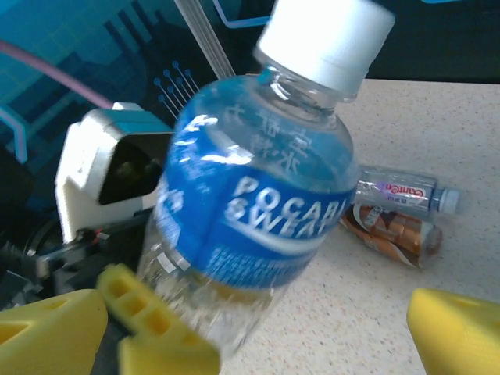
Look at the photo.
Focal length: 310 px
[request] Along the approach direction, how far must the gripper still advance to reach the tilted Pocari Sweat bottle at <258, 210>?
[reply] approximately 1.0 cm
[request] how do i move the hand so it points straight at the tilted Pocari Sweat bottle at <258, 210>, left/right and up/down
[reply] right: 0.1 cm and up: 2.7 cm
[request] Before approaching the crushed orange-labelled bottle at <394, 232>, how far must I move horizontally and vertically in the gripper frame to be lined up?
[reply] right: 16.9 cm and down: 13.4 cm
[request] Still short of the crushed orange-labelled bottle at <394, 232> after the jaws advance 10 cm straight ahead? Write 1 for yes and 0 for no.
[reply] 1
